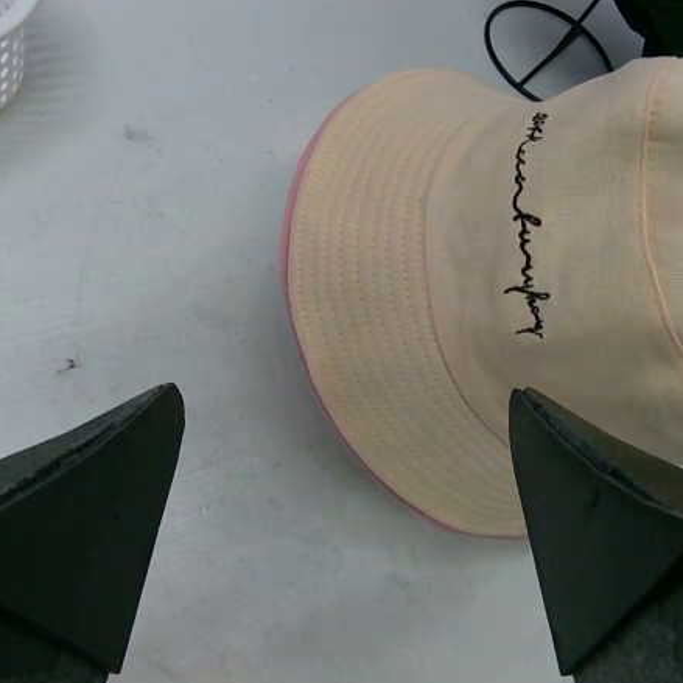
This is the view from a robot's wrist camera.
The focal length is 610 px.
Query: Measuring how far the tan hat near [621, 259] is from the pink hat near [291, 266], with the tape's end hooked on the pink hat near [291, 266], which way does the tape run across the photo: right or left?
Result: Right.
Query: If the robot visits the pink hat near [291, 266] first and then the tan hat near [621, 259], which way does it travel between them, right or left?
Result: Right.
